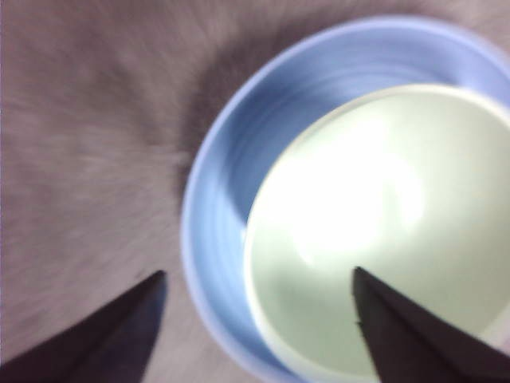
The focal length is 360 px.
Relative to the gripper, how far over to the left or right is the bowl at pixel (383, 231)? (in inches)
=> right 2.7 in
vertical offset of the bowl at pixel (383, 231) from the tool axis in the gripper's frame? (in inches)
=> down 0.9 in
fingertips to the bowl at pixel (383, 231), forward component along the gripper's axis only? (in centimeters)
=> 8.1 cm
